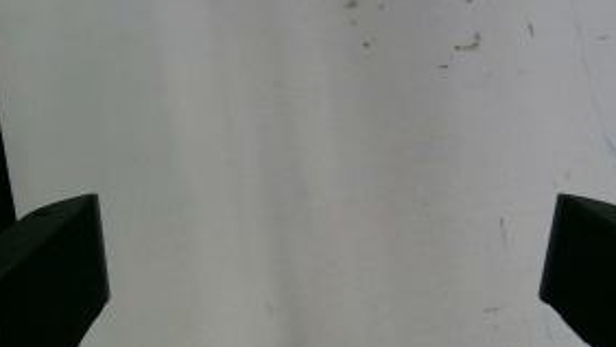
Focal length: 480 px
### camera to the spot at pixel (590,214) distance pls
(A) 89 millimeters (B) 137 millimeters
(A) 89 millimeters

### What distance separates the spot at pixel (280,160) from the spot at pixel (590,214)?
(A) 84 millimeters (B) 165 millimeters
(B) 165 millimeters

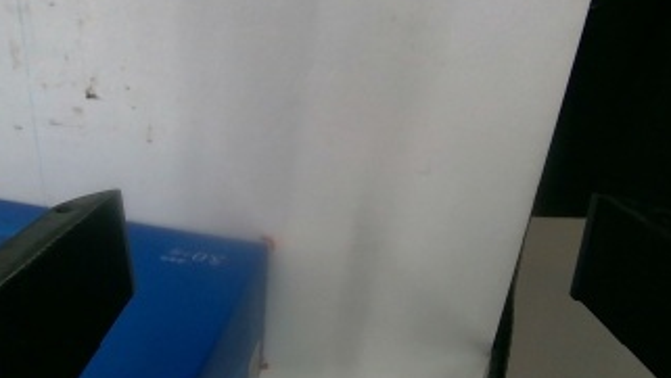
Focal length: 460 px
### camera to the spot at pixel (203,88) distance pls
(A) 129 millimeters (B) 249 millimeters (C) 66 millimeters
(B) 249 millimeters

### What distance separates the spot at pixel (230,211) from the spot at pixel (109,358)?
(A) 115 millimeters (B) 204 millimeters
(A) 115 millimeters

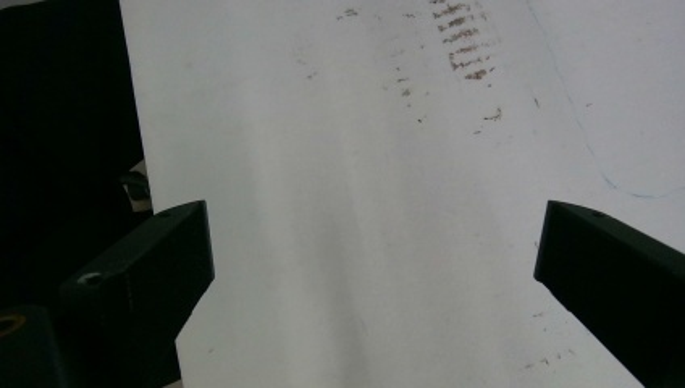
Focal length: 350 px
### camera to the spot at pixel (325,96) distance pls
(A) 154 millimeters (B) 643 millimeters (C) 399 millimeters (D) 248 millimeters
(D) 248 millimeters

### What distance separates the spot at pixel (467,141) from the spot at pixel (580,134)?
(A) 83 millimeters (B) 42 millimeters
(A) 83 millimeters

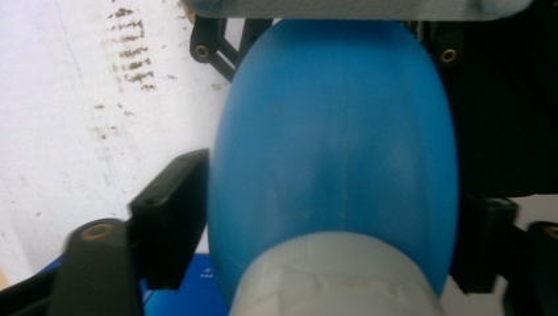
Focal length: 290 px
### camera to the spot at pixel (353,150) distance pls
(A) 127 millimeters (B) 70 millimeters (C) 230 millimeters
(B) 70 millimeters

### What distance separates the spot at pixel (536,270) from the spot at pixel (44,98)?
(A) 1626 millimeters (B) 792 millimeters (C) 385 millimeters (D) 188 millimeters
(C) 385 millimeters

